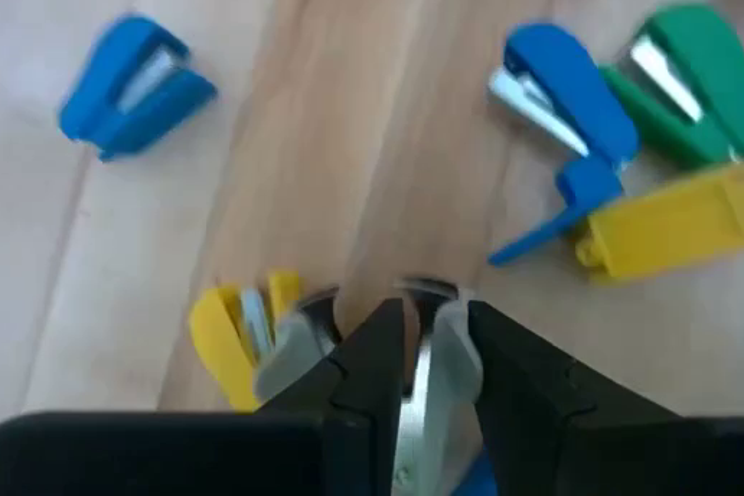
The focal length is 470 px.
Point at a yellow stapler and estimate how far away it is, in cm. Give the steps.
Location: (705, 217)
Edges: (669, 186), (690, 262)
Size in pixels = sqrt((690 - 669)**2 + (262 - 186)**2) = 79 px
True size ~ 1.6 cm
Distance = focal length * true size / size in pixels = 470 * 1.6 / 79 = 9.5 cm
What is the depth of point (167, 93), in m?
0.12
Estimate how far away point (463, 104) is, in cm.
12.4
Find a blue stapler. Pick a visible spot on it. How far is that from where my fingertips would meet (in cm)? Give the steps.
Where the fingertips would meet: at (436, 318), depth ~ 10.9 cm
Blue stapler: at (139, 93), depth ~ 12.6 cm
Forward = object depth - fingertip depth = 12.6 - 10.9 = 1.7 cm
Right of the fingertips ~ -7.9 cm
Down from the fingertips ~ -5.8 cm
Distance = sqrt(forward**2 + right**2 + down**2) = sqrt(1.7**2 + (-7.9)**2 + (-5.8)**2) = 9.9 cm
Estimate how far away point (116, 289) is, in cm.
13.9
